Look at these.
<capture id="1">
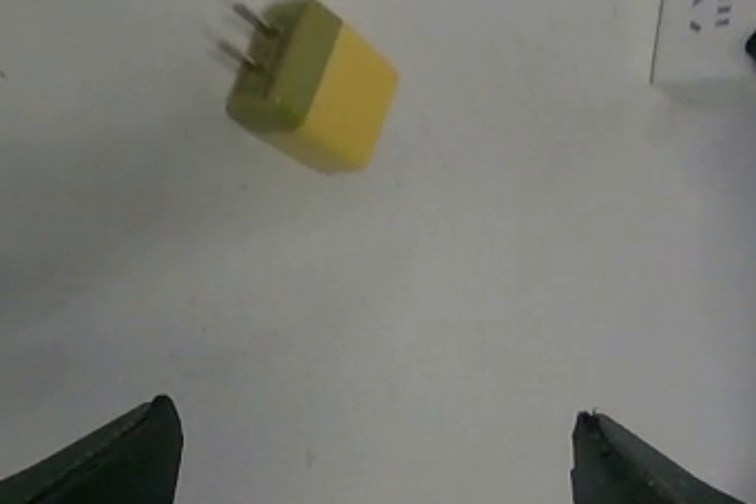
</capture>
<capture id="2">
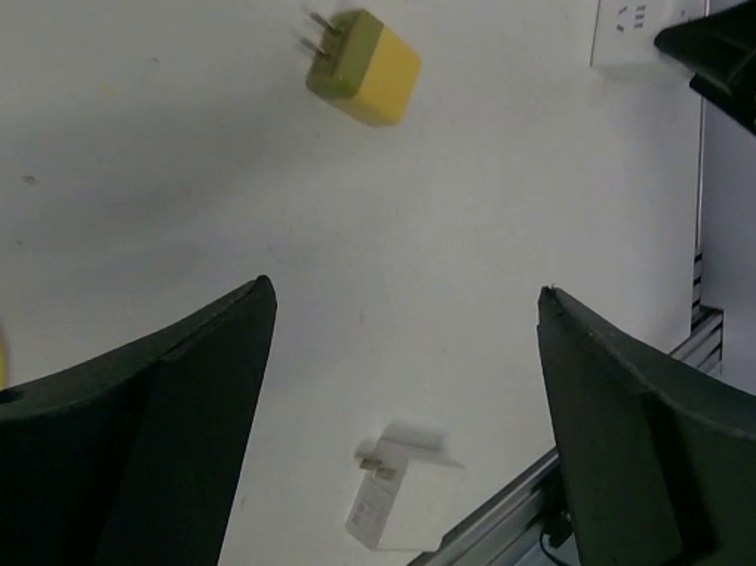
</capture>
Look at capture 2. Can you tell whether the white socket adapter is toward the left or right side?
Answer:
right
